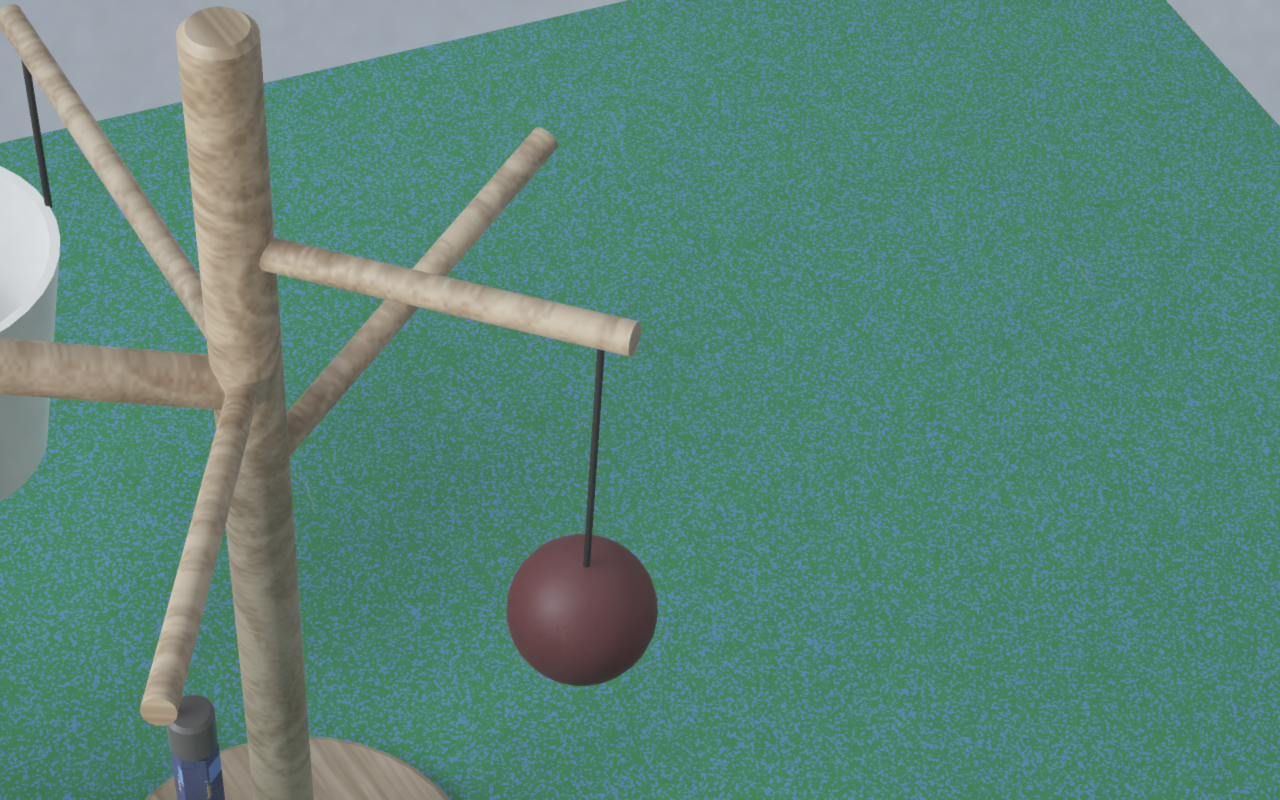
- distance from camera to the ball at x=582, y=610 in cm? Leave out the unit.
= 62.5
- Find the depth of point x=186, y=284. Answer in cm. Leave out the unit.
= 63.4
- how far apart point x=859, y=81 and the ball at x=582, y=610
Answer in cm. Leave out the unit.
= 55.2
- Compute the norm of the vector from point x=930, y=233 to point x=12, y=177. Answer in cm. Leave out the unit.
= 45.2
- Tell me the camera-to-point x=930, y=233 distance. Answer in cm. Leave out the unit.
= 106.0
